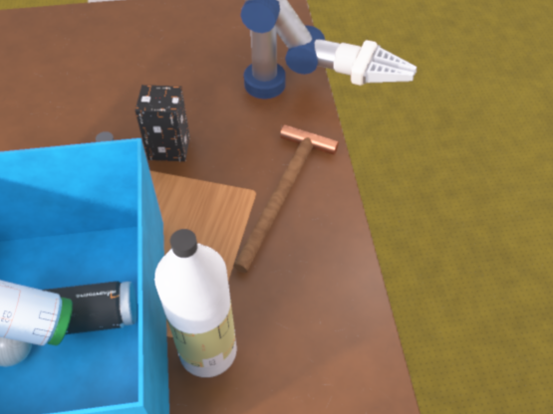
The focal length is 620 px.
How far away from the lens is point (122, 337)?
3.163 feet

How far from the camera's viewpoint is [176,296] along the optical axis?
73.7 cm

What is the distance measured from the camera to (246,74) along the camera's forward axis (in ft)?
4.168

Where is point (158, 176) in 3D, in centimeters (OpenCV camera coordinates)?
(-21.9, -5.7, 115.6)

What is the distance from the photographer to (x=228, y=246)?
1066 mm

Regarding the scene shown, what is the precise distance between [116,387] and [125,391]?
0.015 meters

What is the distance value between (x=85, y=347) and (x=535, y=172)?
75.61 inches

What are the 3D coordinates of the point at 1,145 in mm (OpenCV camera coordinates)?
(-532, -119, 1203)

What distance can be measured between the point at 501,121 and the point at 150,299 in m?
2.039

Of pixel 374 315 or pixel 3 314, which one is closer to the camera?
pixel 3 314

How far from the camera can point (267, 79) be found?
4.114 ft

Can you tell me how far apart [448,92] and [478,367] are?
3.968 feet

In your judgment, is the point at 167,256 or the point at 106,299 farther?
the point at 106,299

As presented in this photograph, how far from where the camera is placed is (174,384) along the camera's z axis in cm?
92.5

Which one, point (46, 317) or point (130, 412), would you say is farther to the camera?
point (46, 317)

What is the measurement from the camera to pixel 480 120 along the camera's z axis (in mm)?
2507

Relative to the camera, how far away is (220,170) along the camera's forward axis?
116.6cm
